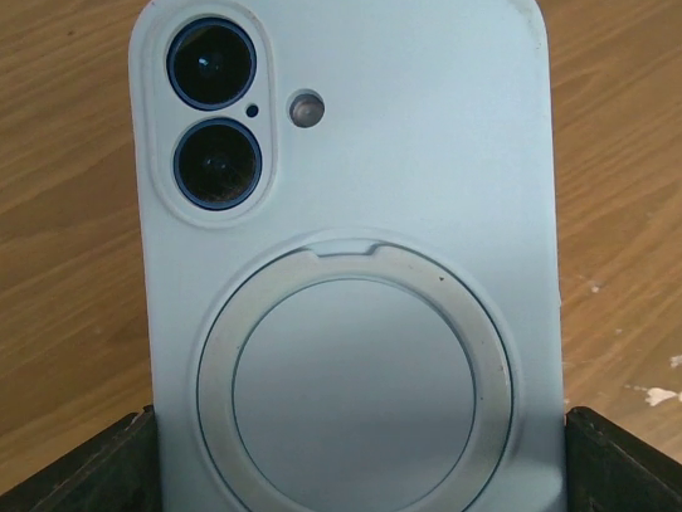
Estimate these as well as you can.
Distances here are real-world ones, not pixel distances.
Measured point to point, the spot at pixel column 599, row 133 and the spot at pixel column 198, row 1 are 22.2cm apart.
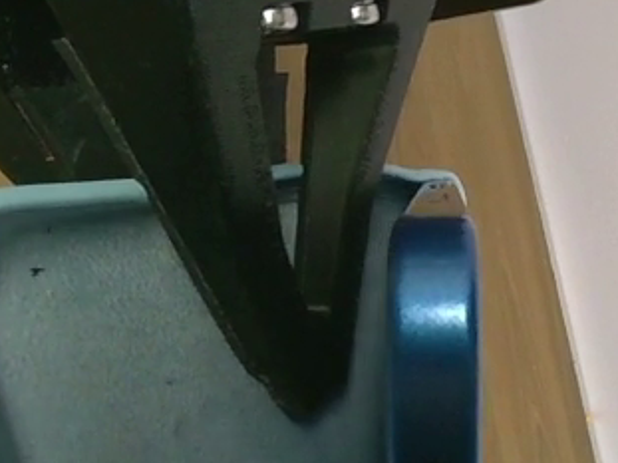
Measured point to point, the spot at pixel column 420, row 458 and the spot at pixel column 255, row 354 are 5.3cm apart.
